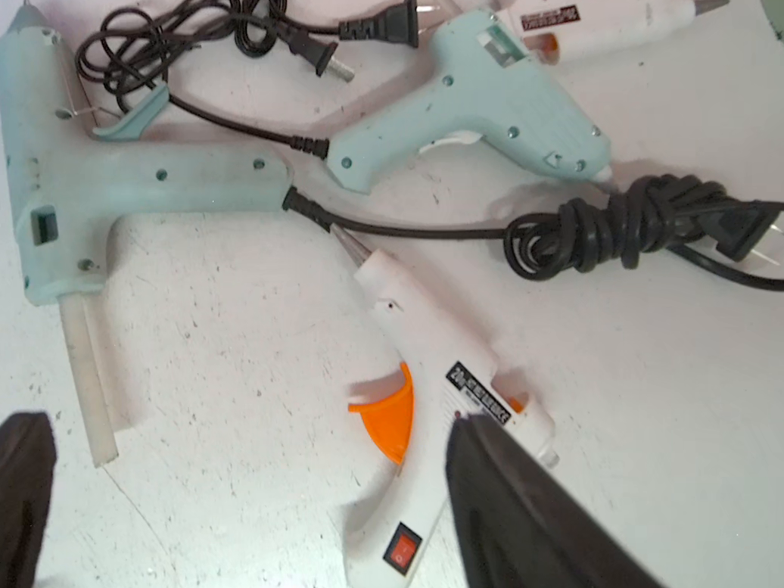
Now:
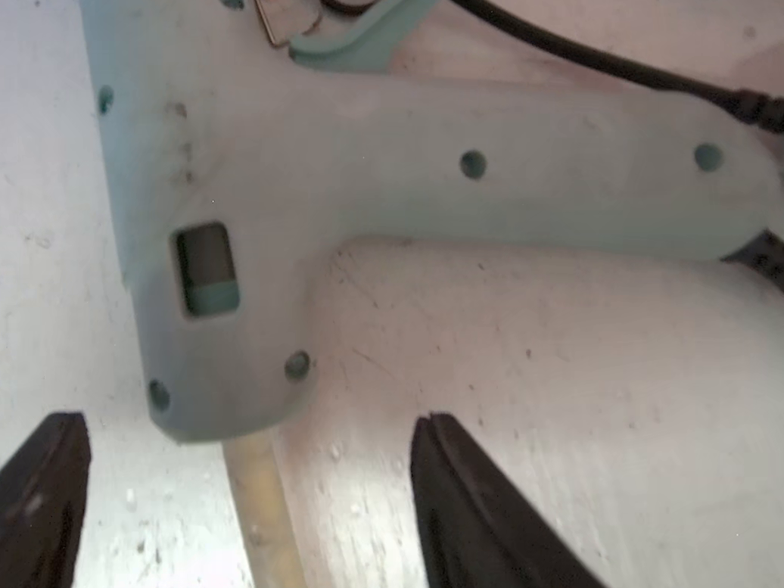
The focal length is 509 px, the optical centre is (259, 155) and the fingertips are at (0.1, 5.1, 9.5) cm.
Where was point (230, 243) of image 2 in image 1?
[56, 213]
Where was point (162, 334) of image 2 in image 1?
[26, 255]
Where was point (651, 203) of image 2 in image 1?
[236, 184]
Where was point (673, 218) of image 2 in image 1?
[246, 190]
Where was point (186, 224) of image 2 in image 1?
[37, 207]
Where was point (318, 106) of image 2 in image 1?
[98, 155]
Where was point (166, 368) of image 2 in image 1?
[28, 269]
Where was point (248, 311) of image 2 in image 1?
[61, 240]
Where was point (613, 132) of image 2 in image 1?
[221, 156]
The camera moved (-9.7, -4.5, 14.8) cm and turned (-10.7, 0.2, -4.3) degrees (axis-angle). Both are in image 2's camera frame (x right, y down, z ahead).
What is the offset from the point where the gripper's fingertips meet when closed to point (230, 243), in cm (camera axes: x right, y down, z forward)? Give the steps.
In image 1: (56, 213)
Lens distortion: small
With the camera's turn undone = (56, 213) rotated by (10.7, -0.2, 4.3) degrees = (54, 102)
Shift in x = 54 − 230 = -176 px
Pixels from centre = 54 − 259 = -205 px
Depth = (focal length × move right − pixels from centre × move ahead) / shift = (509 × (-9.7) − (-205) × 14.8) / (-176) = (-4937.3 − (-3034)) / (-176) = -1903.3 / (-176) = 10.8 cm
Right of the camera = (x − centre x) × depth / focal length = (230 − 259) × 10.8 / 509 = -0.6 cm
Down from the camera = (y − centre y) × depth / focal length = (243 − 155) × 10.8 / 509 = 1.9 cm
From the fingertips = (right, down, depth) − fingertips = (-0.6, 1.9, 10.8) − (0.1, 5.1, 9.5) = (-0.7, -3.2, 1.3) cm
If I closed now, would that point be between the fingertips? no
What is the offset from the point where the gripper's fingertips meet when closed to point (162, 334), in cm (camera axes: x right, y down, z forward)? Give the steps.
In image 1: (26, 255)
Lens distortion: small
With the camera's turn undone = (26, 255) rotated by (10.7, -0.2, 4.3) degrees = (24, 141)
Shift in y = 141 − 334 = -193 px
Pixels from centre = 141 − 155 = -14 px
Depth = (focal length × move down − pixels from centre × move ahead) / shift = (509 × (-4.5) − (-14) × 14.8) / (-193) = (-2290.5 − (-207.2)) / (-193) = -2083.3 / (-193) = 10.8 cm
Right of the camera ≈ -2.1 cm
Down from the camera ≈ 3.5 cm
From the fingertips = (right, down, depth) − fingertips = (-2.1, 3.5, 10.8) − (0.1, 5.1, 9.5) = (-2.2, -1.6, 1.3) cm
If I closed now, would that point be between the fingertips? no
